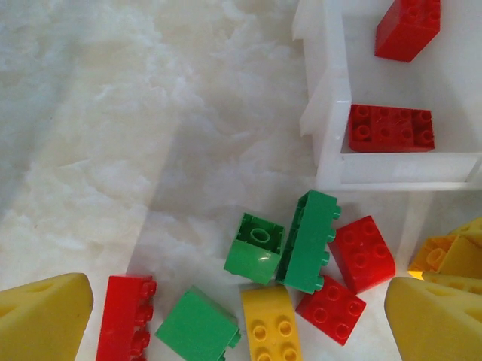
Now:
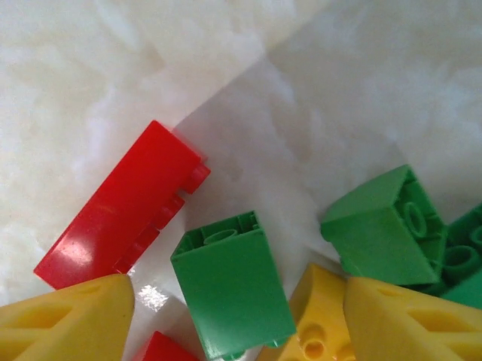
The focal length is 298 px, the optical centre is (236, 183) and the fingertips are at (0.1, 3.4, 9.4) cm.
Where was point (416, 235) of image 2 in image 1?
[263, 242]
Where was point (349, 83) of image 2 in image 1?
[196, 194]
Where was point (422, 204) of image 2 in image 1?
[264, 224]
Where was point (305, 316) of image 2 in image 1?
[247, 320]
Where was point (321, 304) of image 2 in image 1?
[253, 308]
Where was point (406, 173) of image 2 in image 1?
[243, 216]
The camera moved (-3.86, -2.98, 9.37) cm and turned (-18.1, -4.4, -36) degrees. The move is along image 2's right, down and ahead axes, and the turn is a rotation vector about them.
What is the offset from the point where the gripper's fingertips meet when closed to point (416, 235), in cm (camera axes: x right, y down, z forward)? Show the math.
Match in image 1: (263, 242)
Lens distortion: small
Corrected for the turn = (263, 242) rotated by (18.1, 4.4, 36) degrees = (273, 165)
Disparity in x = 273 - 416 = -143 px
Pixels from centre = 273 - 236 = 37 px
Depth = (focal length * move right - pixels from centre * move ahead) / disparity = (298 * (-3.86) - 37 * 9.37) / (-143) = (-1150.28 - 346.69) / (-143) = -1496.97 / (-143) = 10.5 cm
Right of the camera ~ 6.5 cm
Down from the camera ~ 1.9 cm
Offset = (right, down, depth) - fingertips = (6.5, 1.9, 10.5) - (0.1, 3.4, 9.4) = (6.4, -1.5, 1.1) cm
Is that point where the fingertips would close? no
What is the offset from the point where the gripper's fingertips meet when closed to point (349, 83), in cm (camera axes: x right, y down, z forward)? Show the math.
Match in image 1: (196, 194)
Lens distortion: small
Corrected for the turn = (196, 194) rotated by (18.1, 4.4, 36) degrees = (247, 84)
Disparity in x = 247 - 349 = -102 px
Pixels from centre = 247 - 236 = 11 px
Depth = (focal length * move right - pixels from centre * move ahead) / disparity = (298 * (-3.86) - 11 * 9.37) / (-102) = (-1150.28 - 103.07) / (-102) = -1253.35 / (-102) = 12.3 cm
Right of the camera = (x - centre x) * depth / focal length = (349 - 236) * 12.3 / 298 = 4.7 cm
Down from the camera = (y - centre y) * depth / focal length = (83 - 183) * 12.3 / 298 = -4.1 cm
Offset = (right, down, depth) - fingertips = (4.7, -4.1, 12.3) - (0.1, 3.4, 9.4) = (4.6, -7.5, 2.9) cm
Is that point where the fingertips would close? no
